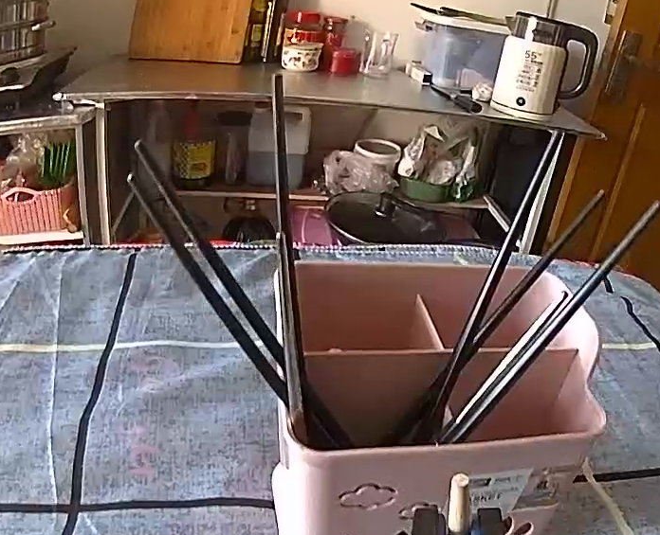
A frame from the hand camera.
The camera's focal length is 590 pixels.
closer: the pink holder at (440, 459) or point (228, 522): pink holder at (440, 459)
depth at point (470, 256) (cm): 59.6
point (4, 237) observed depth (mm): 1182
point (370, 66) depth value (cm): 149.2
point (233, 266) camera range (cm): 54.1
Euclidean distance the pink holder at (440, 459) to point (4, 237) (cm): 125.6
